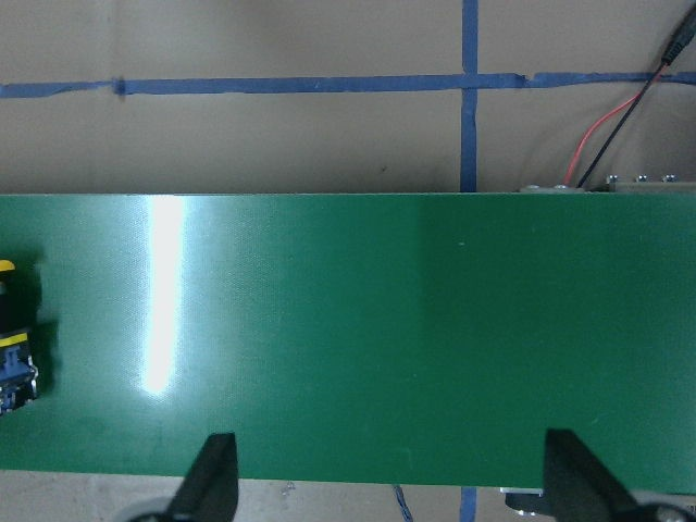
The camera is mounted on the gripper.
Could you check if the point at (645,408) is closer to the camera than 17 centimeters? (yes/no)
No
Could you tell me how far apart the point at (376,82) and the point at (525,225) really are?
14.5 centimeters
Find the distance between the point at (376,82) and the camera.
33.4 centimeters
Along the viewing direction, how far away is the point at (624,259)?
25.4 centimeters
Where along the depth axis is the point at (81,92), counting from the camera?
34.6 centimeters
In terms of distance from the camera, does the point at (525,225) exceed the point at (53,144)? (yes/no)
No
